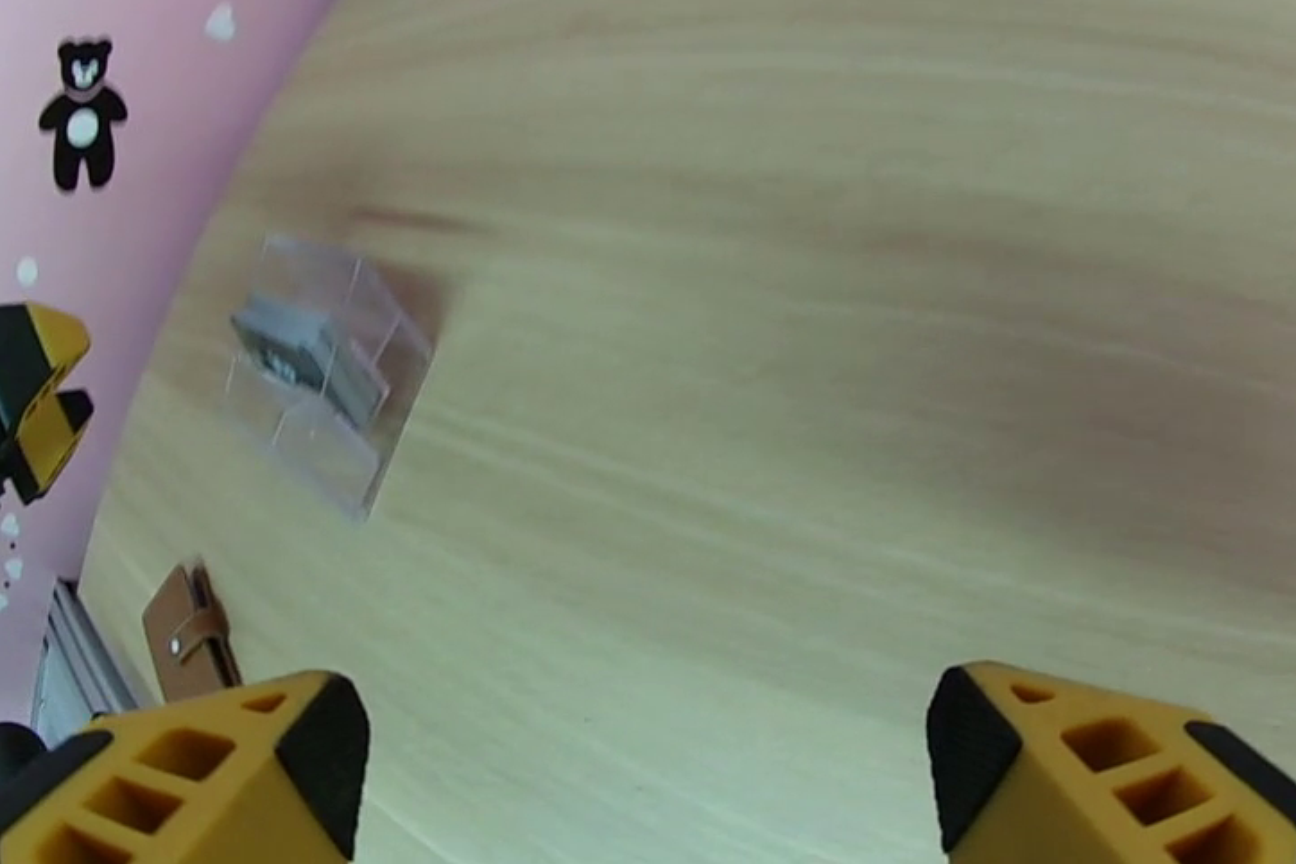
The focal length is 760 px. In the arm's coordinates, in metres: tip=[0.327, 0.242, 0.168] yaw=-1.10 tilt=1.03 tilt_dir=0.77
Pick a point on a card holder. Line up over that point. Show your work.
Card holder: pixel (187, 626)
Going straight down, the gripper lands at: (878, 700)
Gap right in the image ≈ -0.384 m
Gap up in the image ≈ 0.025 m
Image right, in the arm's axes = (cos(yaw), sin(yaw)) = (cos(-1.10), sin(-1.10)) = (0.454, -0.891)
Image up, in the arm's axes = (-sin(yaw), cos(yaw)) = (0.891, 0.454)
Move = gap right × image right + gap up × image up = -0.384 × (0.454, -0.891) + 0.025 × (0.891, 0.454) = (-0.152, 0.353) m
Target = tip + move = (0.327, 0.242) + (-0.152, 0.353) = (0.175, 0.595) m
Length of the move = √((-0.152)² + 0.353²) = 0.384 m
Lined up before moving (within 0.02 m)? 0.384 ≥ 0.02, so no
